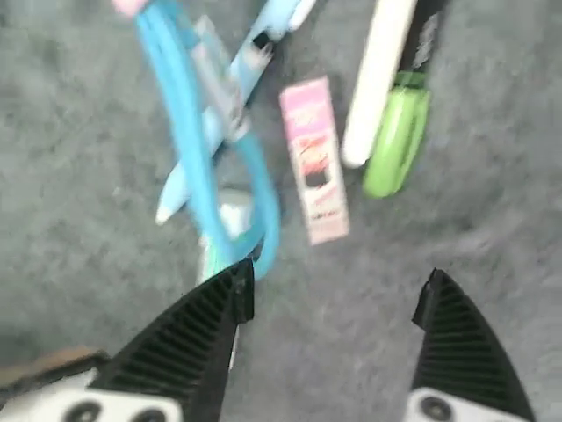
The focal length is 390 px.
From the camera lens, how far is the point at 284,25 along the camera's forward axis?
0.139 meters

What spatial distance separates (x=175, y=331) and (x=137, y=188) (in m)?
0.086

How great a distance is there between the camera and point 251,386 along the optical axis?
202 millimetres

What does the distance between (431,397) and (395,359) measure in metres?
0.134

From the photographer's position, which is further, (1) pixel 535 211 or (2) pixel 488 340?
(1) pixel 535 211

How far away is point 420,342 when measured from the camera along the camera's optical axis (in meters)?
0.196

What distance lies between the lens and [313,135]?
14.3cm

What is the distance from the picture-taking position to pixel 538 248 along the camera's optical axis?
182 millimetres

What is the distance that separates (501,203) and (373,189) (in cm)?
6.0

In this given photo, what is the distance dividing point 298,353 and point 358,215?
7.7 centimetres

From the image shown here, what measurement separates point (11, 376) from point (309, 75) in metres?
0.201

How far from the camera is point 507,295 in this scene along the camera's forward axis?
19.0 cm

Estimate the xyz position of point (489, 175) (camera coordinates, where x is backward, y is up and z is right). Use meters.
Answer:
(-0.169, 0.015, 0.085)

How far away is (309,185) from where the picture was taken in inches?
5.86

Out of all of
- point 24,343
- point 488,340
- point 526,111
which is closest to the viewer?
point 488,340

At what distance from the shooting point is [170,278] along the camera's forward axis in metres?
0.180

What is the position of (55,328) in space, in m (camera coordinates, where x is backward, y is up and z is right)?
(-0.186, -0.055, -0.109)

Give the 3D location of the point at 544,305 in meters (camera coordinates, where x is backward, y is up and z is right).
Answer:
(-0.193, -0.046, 0.124)

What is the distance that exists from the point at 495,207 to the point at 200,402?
148 millimetres

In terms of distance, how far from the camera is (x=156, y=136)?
0.516 ft

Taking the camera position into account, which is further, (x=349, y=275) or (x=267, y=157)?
(x=349, y=275)

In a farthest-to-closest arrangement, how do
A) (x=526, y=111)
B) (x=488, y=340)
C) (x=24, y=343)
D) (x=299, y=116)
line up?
1. (x=24, y=343)
2. (x=526, y=111)
3. (x=299, y=116)
4. (x=488, y=340)
